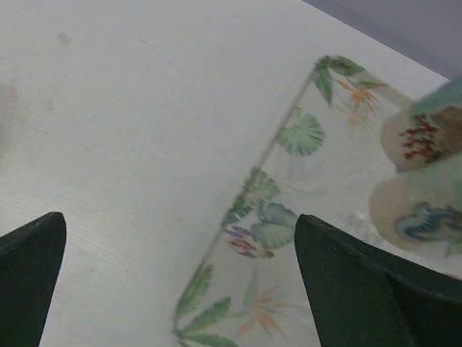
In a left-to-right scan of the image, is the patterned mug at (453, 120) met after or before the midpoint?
after
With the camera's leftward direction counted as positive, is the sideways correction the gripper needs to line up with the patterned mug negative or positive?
negative
